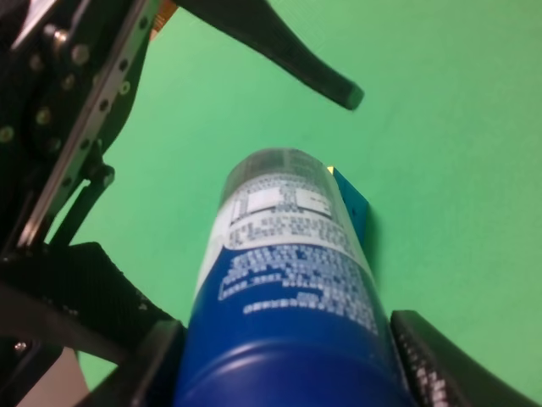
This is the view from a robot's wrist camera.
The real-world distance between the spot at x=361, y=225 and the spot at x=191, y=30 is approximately 41 cm.
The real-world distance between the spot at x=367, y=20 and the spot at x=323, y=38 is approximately 5 cm.
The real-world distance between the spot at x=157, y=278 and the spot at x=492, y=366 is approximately 30 cm.
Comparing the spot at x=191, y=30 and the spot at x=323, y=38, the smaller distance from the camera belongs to the spot at x=323, y=38.
